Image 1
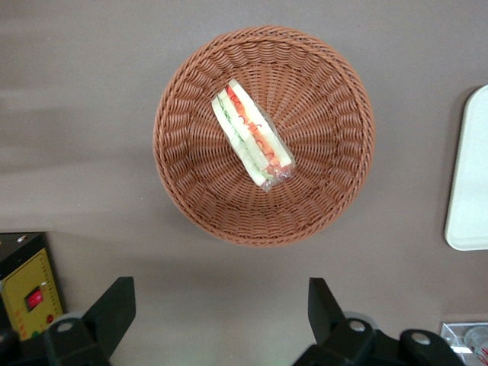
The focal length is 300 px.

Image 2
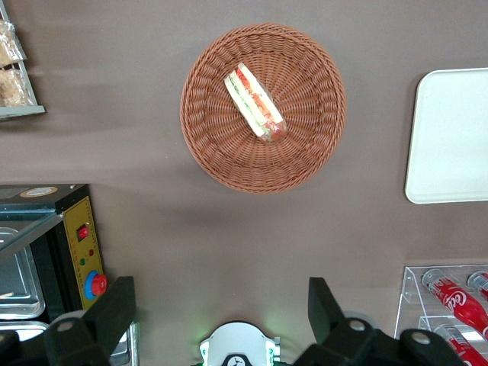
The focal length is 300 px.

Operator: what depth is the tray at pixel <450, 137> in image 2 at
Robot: 59.0 cm
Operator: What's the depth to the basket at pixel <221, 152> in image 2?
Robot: 58.6 cm
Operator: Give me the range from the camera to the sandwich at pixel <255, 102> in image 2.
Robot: 47.3 cm
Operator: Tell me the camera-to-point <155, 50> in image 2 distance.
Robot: 54.2 cm
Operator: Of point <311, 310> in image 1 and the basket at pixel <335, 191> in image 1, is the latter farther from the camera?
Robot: Yes
